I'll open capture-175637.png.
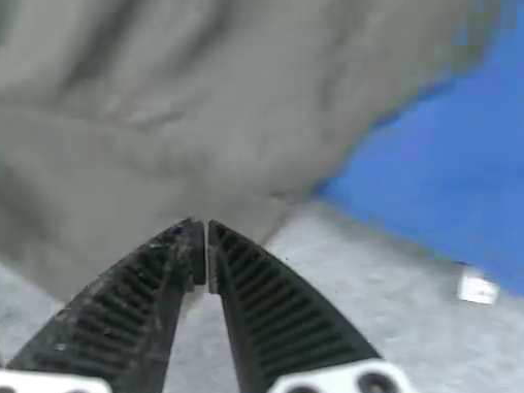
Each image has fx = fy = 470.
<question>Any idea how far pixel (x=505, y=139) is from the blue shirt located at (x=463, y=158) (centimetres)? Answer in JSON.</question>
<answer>{"result_cm": 1.9}</answer>
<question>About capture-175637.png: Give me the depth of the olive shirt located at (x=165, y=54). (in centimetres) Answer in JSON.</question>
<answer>{"result_cm": 16.8}</answer>
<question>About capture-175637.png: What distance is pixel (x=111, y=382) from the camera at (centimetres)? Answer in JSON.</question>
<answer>{"result_cm": 7.9}</answer>
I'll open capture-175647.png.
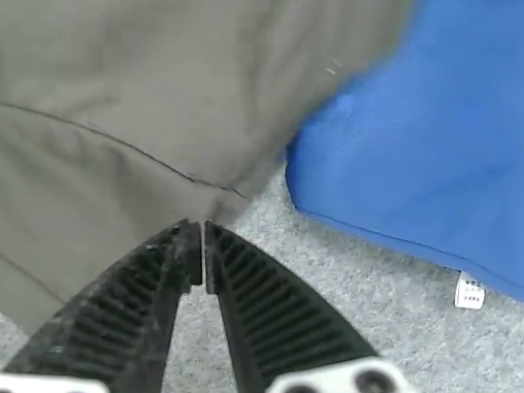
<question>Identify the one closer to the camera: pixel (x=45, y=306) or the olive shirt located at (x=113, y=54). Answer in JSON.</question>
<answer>{"result": "olive shirt located at (x=113, y=54)"}</answer>
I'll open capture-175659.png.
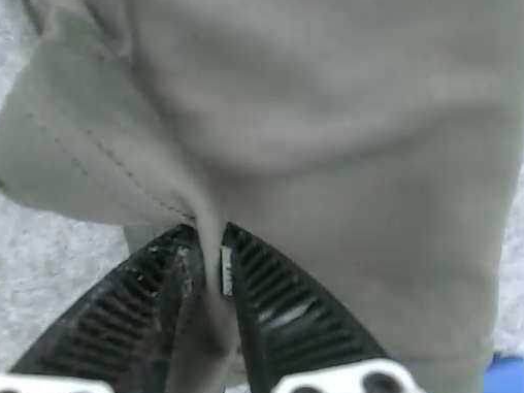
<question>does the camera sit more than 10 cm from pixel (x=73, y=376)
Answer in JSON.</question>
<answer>{"result": false}</answer>
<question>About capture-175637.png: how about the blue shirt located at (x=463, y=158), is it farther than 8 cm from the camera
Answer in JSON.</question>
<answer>{"result": true}</answer>
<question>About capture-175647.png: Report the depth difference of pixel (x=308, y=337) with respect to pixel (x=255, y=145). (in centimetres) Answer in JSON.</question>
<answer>{"result_cm": -9.2}</answer>
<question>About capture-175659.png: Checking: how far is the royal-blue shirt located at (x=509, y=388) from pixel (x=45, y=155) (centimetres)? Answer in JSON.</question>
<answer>{"result_cm": 20.9}</answer>
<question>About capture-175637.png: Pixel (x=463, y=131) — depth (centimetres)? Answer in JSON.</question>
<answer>{"result_cm": 18.6}</answer>
